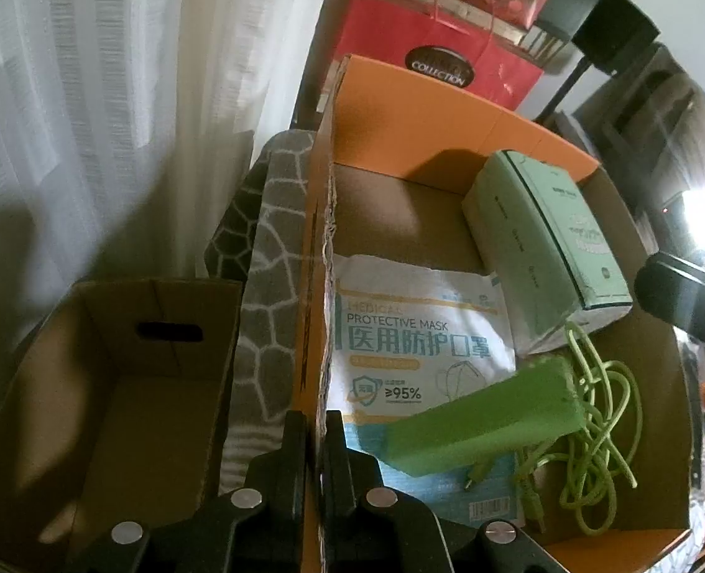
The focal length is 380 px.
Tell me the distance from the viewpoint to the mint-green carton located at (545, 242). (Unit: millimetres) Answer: 215 millimetres
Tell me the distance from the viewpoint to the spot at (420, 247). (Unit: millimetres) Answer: 270 millimetres
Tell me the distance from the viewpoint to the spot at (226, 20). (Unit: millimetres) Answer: 196 millimetres
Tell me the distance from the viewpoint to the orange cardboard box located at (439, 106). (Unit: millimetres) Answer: 245 millimetres
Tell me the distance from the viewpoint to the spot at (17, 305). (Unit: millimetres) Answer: 234 millimetres
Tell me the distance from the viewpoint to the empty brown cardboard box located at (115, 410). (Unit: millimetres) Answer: 385 millimetres
